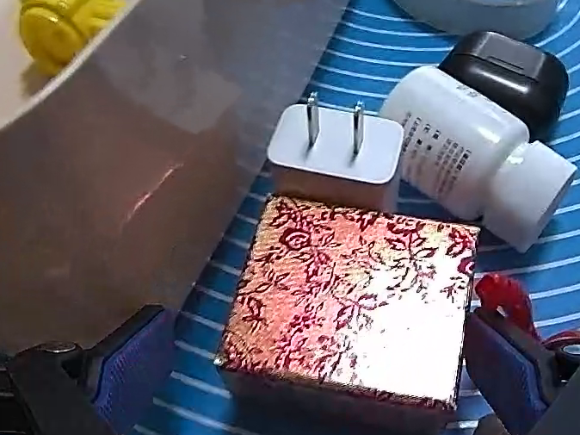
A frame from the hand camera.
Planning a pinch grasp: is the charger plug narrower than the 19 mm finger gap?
No.
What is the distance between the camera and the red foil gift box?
153 mm.
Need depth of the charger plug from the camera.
173 mm.
